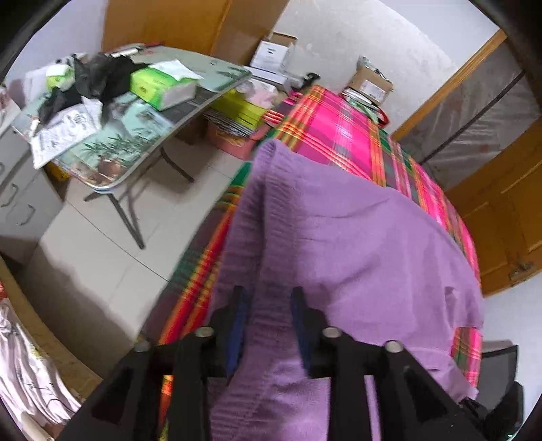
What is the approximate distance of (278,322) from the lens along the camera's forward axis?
0.118 metres

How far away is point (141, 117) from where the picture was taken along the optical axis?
11.65 inches

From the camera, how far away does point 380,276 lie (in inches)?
6.82

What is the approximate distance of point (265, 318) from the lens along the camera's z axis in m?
0.116

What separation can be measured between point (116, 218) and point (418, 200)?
102.5 centimetres

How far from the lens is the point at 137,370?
4.9cm

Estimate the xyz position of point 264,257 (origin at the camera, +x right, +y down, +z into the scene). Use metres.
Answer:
(-0.003, 0.012, 0.128)

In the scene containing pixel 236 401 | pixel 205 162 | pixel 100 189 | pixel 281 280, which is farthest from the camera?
pixel 205 162

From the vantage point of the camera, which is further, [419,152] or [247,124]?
[419,152]

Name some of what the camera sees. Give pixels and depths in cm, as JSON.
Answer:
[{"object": "folding table", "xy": [136, 142], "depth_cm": 27.4}, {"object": "garment", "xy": [339, 237], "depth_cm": 16.5}, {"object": "green tissue pack", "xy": [163, 87], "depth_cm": 27.7}]

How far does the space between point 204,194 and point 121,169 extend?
2.290ft

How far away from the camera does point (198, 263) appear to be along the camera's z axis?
0.434 feet

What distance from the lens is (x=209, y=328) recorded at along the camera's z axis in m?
0.076

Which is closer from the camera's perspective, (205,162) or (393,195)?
(393,195)

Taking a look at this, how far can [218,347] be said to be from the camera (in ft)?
0.228

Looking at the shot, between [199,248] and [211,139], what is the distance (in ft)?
3.509

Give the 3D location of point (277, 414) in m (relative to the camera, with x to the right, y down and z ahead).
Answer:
(0.005, 0.108, 0.094)

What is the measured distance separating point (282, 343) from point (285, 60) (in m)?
1.260
